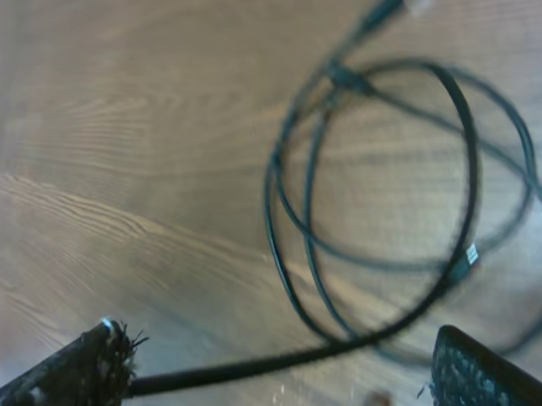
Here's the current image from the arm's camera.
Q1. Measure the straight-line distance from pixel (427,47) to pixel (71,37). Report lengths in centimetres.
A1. 52.9 cm.

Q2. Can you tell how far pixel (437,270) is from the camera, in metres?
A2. 0.210 m.

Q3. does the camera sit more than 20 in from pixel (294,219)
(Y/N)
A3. N.

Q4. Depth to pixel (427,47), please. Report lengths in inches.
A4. 8.9 in.

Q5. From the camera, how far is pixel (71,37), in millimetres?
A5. 571 mm.

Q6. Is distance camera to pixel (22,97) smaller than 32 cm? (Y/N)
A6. N.

